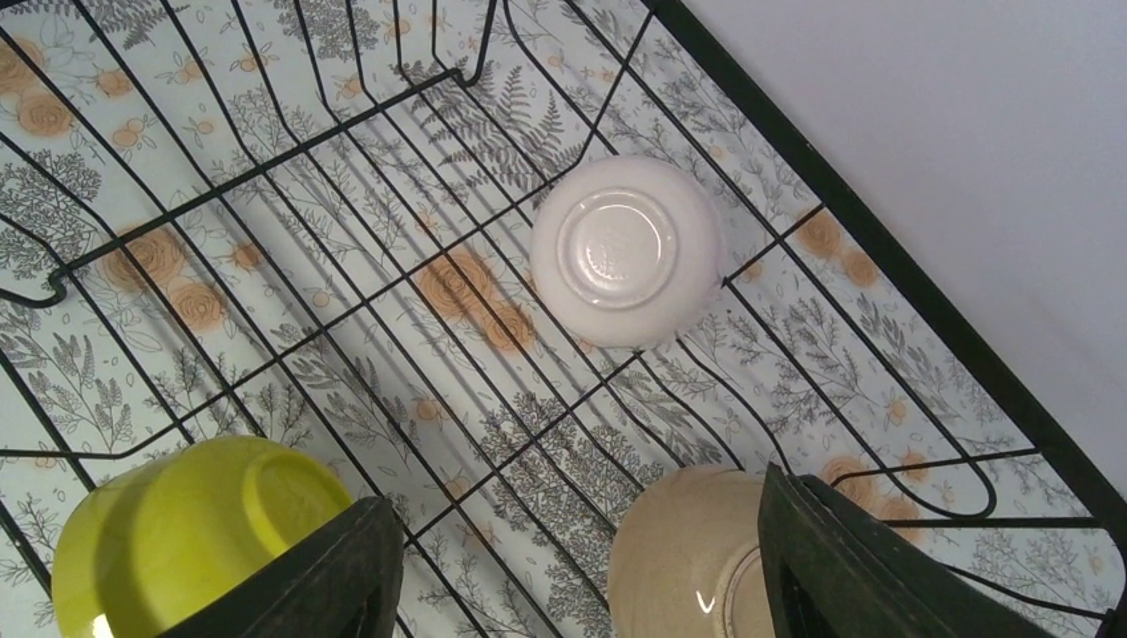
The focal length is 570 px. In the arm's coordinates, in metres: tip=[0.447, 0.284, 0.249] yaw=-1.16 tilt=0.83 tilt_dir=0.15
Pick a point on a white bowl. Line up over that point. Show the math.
White bowl: at (627, 239)
Going straight down, the gripper lands at: (471, 530)
Offset right in the image ≈ 0.062 m
Offset up in the image ≈ 0.134 m
Image right, in the arm's axes = (cos(yaw), sin(yaw)) = (cos(-1.16), sin(-1.16)) = (0.399, -0.917)
Image up, in the arm's axes = (-sin(yaw), cos(yaw)) = (0.917, 0.399)
Move = offset right · image right + offset up · image up = 0.062 · (0.399, -0.917) + 0.134 · (0.917, 0.399) = (0.148, -0.003) m
Target = tip + move = (0.447, 0.284) + (0.148, -0.003) = (0.595, 0.281) m
Length of the move = √(0.148² + (-0.003)²) = 0.148 m
Lined up to begin with (within 0.02 m)? 0.148 ≥ 0.02, so no
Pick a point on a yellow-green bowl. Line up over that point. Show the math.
Yellow-green bowl: at (201, 515)
Going straight down, the gripper lands at: (471, 530)
Offset right in the image ≈ -0.096 m
Offset up in the image ≈ 0.003 m
Image right, in the arm's axes = (cos(yaw), sin(yaw)) = (cos(-1.16), sin(-1.16)) = (0.399, -0.917)
Image up, in the arm's axes = (-sin(yaw), cos(yaw)) = (0.917, 0.399)
Move = offset right · image right + offset up · image up = -0.096 · (0.399, -0.917) + 0.003 · (0.917, 0.399) = (-0.036, 0.089) m
Target = tip + move = (0.447, 0.284) + (-0.036, 0.089) = (0.411, 0.373) m
Length of the move = √((-0.036)² + 0.089²) = 0.096 m
Lined up to begin with (within 0.02 m)? 0.096 ≥ 0.02, so no
